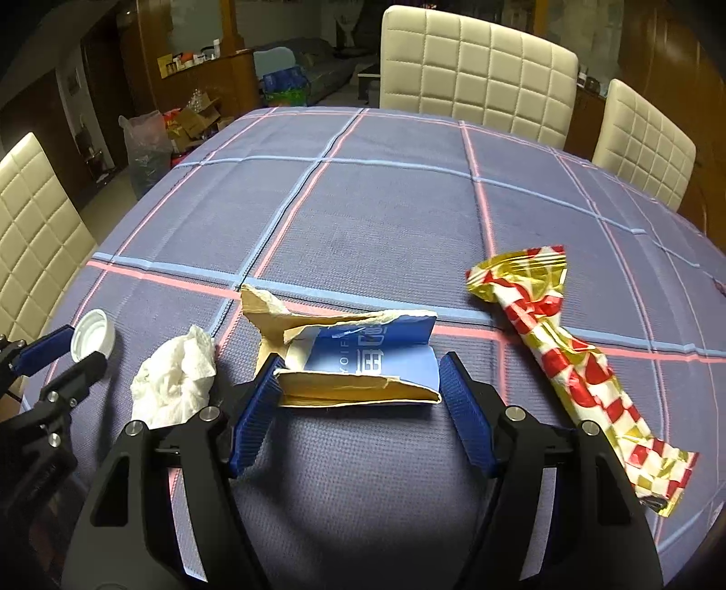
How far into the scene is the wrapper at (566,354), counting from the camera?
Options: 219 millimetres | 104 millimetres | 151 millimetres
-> 104 millimetres
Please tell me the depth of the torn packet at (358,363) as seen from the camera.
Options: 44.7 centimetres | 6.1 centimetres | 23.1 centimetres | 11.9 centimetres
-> 11.9 centimetres
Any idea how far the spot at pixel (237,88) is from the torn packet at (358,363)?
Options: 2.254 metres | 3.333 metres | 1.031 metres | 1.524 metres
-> 2.254 metres
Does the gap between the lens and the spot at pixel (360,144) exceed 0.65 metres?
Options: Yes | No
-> No
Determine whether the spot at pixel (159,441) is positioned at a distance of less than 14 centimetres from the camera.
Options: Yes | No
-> Yes
